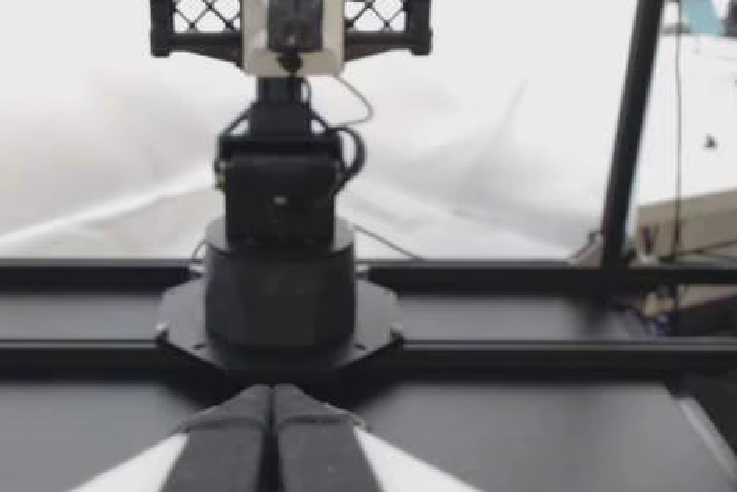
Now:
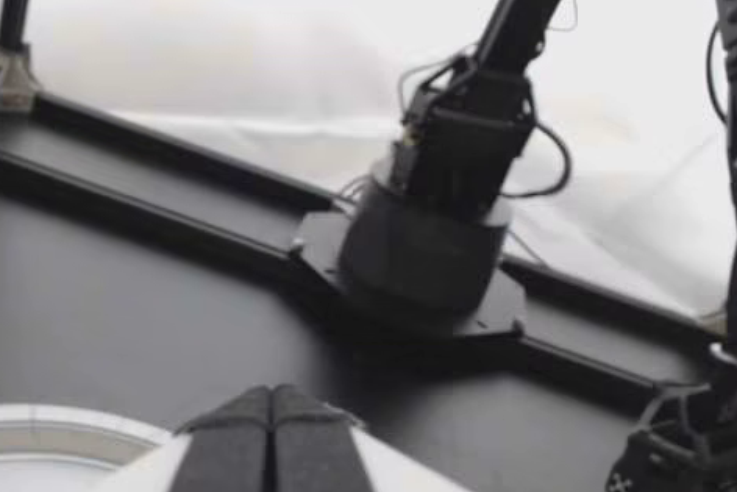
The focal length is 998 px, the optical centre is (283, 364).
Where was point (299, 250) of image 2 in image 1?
[164, 335]
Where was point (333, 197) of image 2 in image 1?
[188, 263]
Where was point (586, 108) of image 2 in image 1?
[402, 92]
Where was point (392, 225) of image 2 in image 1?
[243, 284]
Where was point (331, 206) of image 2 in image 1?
[188, 274]
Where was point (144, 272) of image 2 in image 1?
[19, 412]
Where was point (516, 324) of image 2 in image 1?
[393, 333]
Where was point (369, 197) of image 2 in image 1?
[213, 262]
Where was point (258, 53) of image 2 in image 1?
[75, 145]
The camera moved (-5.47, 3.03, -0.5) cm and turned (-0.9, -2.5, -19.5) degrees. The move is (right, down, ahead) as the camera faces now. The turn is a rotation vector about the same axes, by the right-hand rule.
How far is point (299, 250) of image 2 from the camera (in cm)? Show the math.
Same point in image 1: (164, 335)
Lens distortion: small
Without the rotation = (164, 335) rotated by (0.9, 2.5, 19.5) degrees = (226, 289)
Shift in x = 226 − 299 = -73 px
Pixels from centre = 226 − 283 = -57 px
Depth = (focal length × move right − pixels from centre × move ahead) ÷ shift = (998 × (-5.47) − (-57) × (-0.5)) ÷ (-73) = (-5459.06 − 28.5) ÷ (-73) = -5487.56 ÷ (-73) = 75.2 cm
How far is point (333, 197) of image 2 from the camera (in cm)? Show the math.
Same point in image 1: (188, 263)
Lens distortion: small
Without the rotation = (188, 263) rotated by (0.9, 2.5, 19.5) degrees = (273, 229)
Shift in x = 273 − 333 = -60 px
Pixels from centre = 273 − 283 = -10 px
Depth = (focal length × move right − pixels from centre × move ahead) ÷ shift = (998 × (-5.47) − (-10) × (-0.5)) ÷ (-60) = (-5459.06 − 5) ÷ (-60) = -5464.06 ÷ (-60) = 91.1 cm
